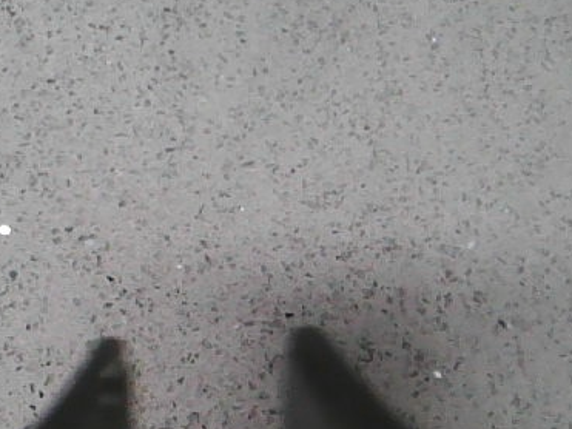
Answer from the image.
| point column 147, row 371 z-depth (mm) | 241 |
| point column 104, row 358 z-depth (mm) | 110 |
| point column 281, row 360 z-depth (mm) | 251 |
| point column 114, row 374 z-depth (mm) | 100 |
| point column 193, row 289 z-depth (mm) | 252 |
